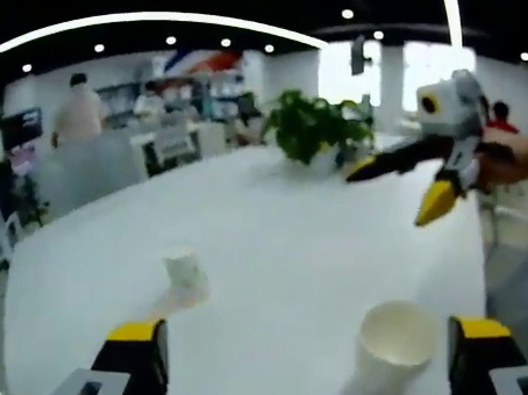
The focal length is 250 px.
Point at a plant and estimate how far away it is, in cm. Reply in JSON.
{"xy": [307, 124], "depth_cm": 71.4}
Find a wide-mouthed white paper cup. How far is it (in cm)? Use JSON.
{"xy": [398, 336], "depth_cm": 18.2}
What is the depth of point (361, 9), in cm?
331.2
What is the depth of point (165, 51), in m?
3.748
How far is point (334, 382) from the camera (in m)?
0.234
